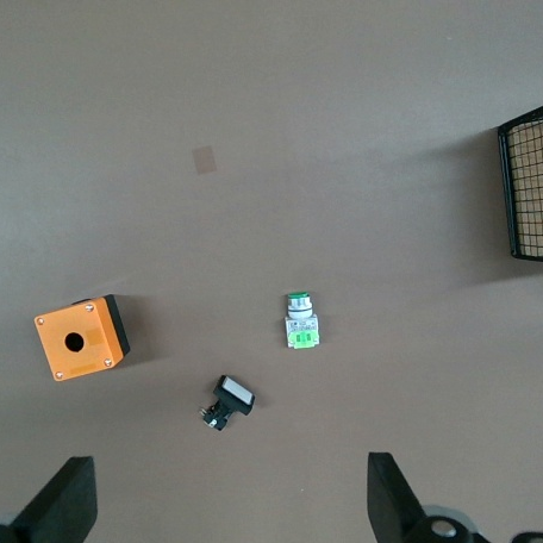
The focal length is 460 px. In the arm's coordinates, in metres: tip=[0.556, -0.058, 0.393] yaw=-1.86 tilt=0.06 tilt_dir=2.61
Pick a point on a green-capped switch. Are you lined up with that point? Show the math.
Green-capped switch: at (299, 324)
Going straight down, the gripper lands at: (260, 292)
Error right in the picture ~ 0.047 m
Error up in the picture ~ -0.034 m
Picture right, in the arm's axes = (cos(yaw), sin(yaw)) = (cos(-1.86), sin(-1.86)) = (-0.285, -0.958)
Picture up, in the arm's axes = (-sin(yaw), cos(yaw)) = (0.958, -0.285)
Move = error right * picture right + error up * picture up = 0.047 * (-0.285, -0.958) + (-0.034) * (0.958, -0.285) = (-0.046, -0.035) m
New position = tip + move = (0.556, -0.058) + (-0.046, -0.035) = (0.510, -0.093) m
Length of the move = sqrt((-0.046)**2 + (-0.035)**2) = 0.058 m
Lined up (within 0.02 m)? 0.058 >= 0.02, so no
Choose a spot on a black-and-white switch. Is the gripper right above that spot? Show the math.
Black-and-white switch: at (229, 401)
Going straight down, the gripper lands at: (260, 292)
Error right in the picture ~ -0.039 m
Error up in the picture ~ -0.126 m
Picture right, in the arm's axes = (cos(yaw), sin(yaw)) = (cos(-1.86), sin(-1.86)) = (-0.285, -0.958)
Picture up, in the arm's axes = (-sin(yaw), cos(yaw)) = (0.958, -0.285)
Move = error right * picture right + error up * picture up = -0.039 * (-0.285, -0.958) + (-0.126) * (0.958, -0.285) = (-0.110, 0.073) m
New position = tip + move = (0.556, -0.058) + (-0.110, 0.073) = (0.446, 0.015) m
Length of the move = sqrt((-0.110)**2 + 0.073**2) = 0.132 m
Lined up (within 0.02 m)? 0.132 >= 0.02, so no
